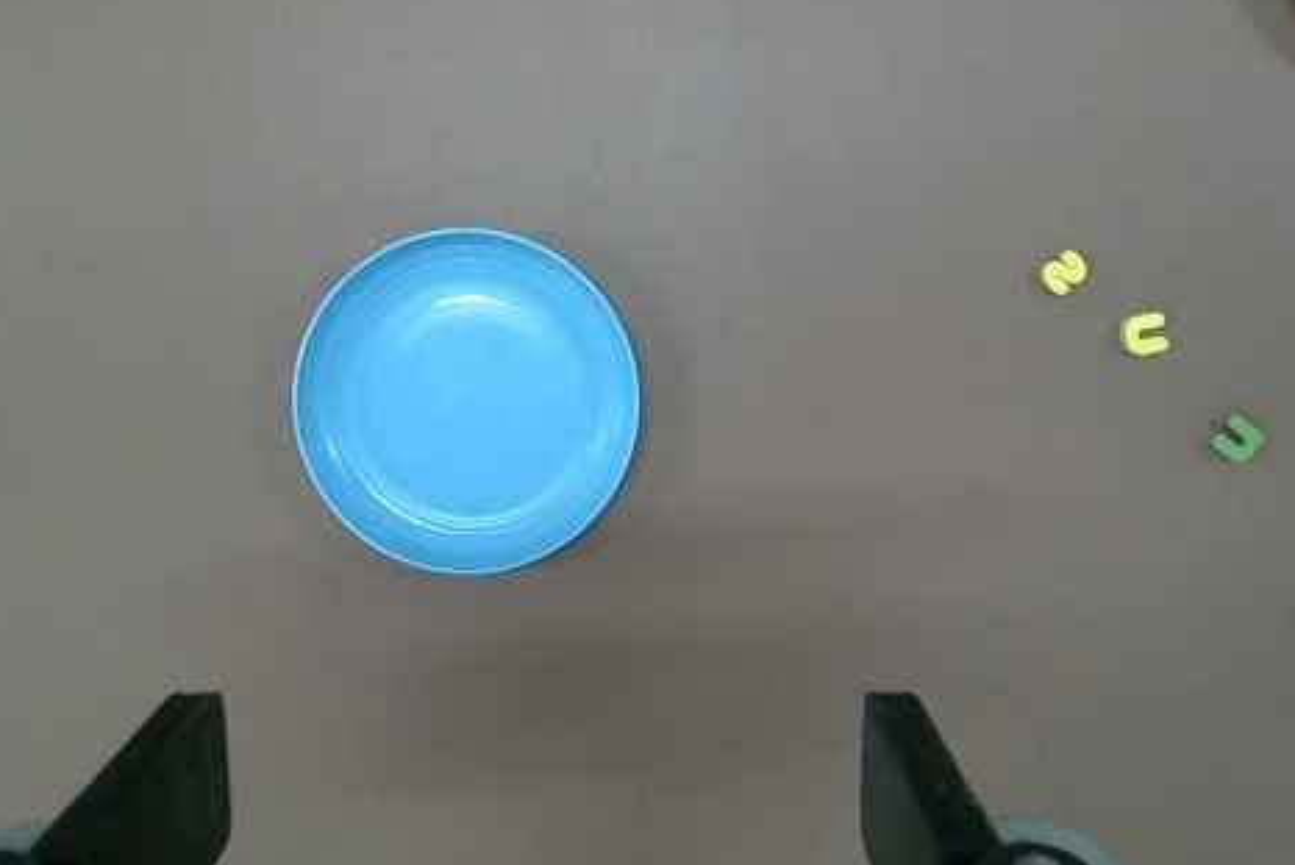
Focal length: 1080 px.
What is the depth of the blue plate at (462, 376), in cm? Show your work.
Actual size ≈ 19.7 cm
Edge pixels: (293, 400), (637, 400)
Size in the image = 637 - 293 = 344 px
Depth = focal length × actual size / size in the image = 1080 × 19.7 / 344 = 61.8 cm
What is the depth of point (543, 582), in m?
0.641
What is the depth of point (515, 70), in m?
0.628
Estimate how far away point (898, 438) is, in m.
0.635
